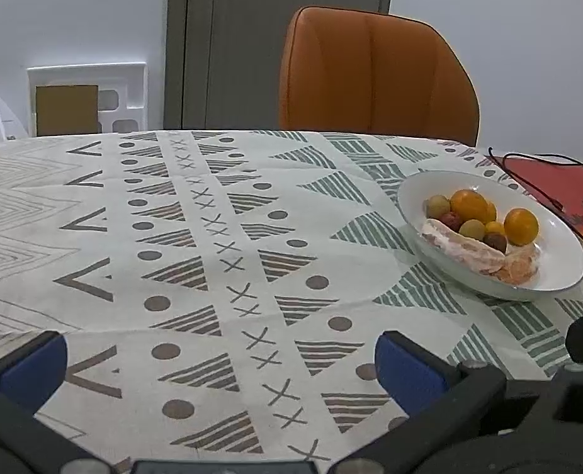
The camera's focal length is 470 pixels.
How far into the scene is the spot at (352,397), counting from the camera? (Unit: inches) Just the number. 10.9
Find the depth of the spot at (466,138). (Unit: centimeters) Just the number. 94.7
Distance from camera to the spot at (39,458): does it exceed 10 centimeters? no
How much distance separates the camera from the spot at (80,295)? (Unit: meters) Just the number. 0.305
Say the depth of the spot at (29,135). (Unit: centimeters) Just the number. 152.6
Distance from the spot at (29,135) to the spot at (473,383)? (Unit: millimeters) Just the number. 1801
